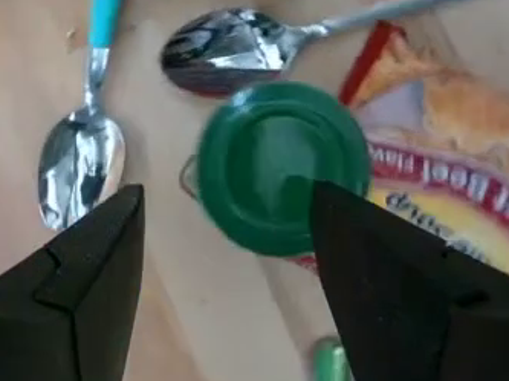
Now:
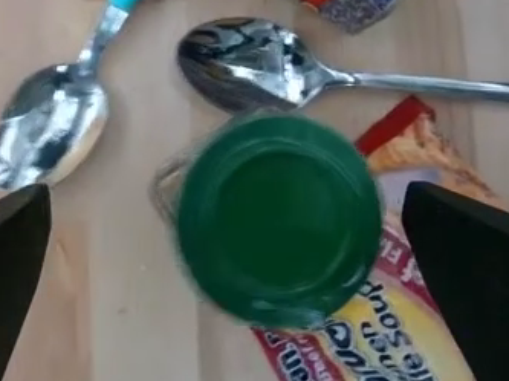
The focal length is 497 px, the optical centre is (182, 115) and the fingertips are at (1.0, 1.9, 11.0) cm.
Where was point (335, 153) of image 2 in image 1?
[305, 100]
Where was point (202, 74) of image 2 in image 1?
[189, 75]
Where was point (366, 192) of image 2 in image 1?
[344, 122]
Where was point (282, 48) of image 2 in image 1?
[248, 27]
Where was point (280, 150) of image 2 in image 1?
[260, 113]
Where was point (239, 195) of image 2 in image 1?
[243, 155]
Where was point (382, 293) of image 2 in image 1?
[410, 199]
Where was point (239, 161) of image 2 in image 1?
[231, 134]
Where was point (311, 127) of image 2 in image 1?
[279, 86]
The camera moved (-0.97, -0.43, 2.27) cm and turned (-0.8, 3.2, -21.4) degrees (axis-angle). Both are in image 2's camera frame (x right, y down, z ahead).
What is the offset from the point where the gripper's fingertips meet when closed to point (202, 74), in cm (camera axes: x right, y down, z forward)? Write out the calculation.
Match in image 1: (189, 75)
Lens distortion: small
Corrected for the turn = (189, 75) rotated by (0.8, -3.2, 21.4) degrees = (177, 68)
Parallax in x = 177 - 202 = -25 px
Pixels from centre = 177 - 182 = -5 px
Depth = (focal length * move right - pixels from centre * move ahead) / parallax = (497 * (-0.97) - (-5) * 2.27) / (-25) = (-482.09 - (-11.35)) / (-25) = -470.74 / (-25) = 18.8 cm
Right of the camera = (x - centre x) * depth / focal length = (202 - 182) * 18.8 / 497 = 0.8 cm
Down from the camera = (y - centre y) * depth / focal length = (74 - 115) * 18.8 / 497 = -1.6 cm
From the fingertips = (right, down, depth) - fingertips = (0.8, -1.6, 18.8) - (1.0, 1.9, 11.0) = (-0.2, -3.5, 7.8) cm
Between the fingers? no
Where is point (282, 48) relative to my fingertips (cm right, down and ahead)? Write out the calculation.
Match in image 1: (248, 27)
Lens distortion: small
Corrected for the turn = (248, 27) rotated by (0.8, -3.2, 21.4) degrees = (249, 46)
Parallax in x = 249 - 282 = -33 px
Pixels from centre = 249 - 182 = 67 px
Depth = (focal length * move right - pixels from centre * move ahead) / parallax = (497 * (-0.97) - 67 * 2.27) / (-33) = (-482.09 - 152.09) / (-33) = -634.18 / (-33) = 19.2 cm
Right of the camera = (x - centre x) * depth / focal length = (282 - 182) * 19.2 / 497 = 3.9 cm
Down from the camera = (y - centre y) * depth / focal length = (48 - 115) * 19.2 / 497 = -2.6 cm
From the fingertips = (right, down, depth) - fingertips = (3.9, -2.6, 19.2) - (1.0, 1.9, 11.0) = (2.9, -4.5, 8.2) cm
Between the fingers? no
